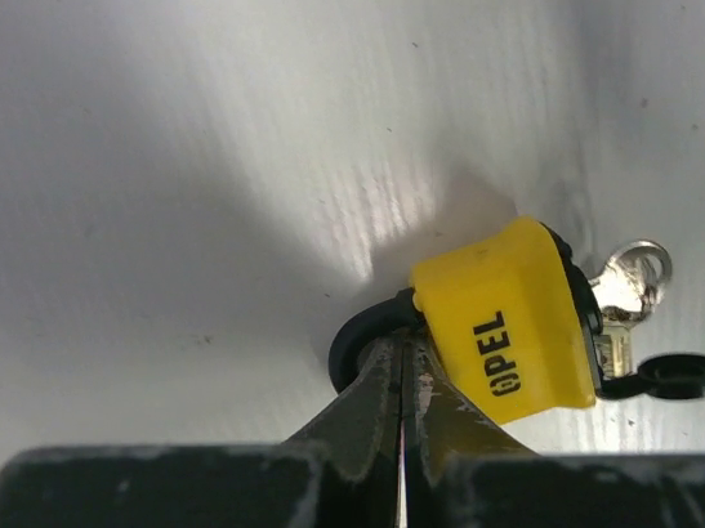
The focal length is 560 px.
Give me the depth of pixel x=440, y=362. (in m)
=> about 0.129 metres
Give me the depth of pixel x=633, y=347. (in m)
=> about 0.172 metres
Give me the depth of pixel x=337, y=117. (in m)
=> about 0.132 metres
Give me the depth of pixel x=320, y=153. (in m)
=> about 0.134 metres
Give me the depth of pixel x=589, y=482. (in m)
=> about 0.031 metres
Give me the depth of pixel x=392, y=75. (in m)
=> about 0.132 metres
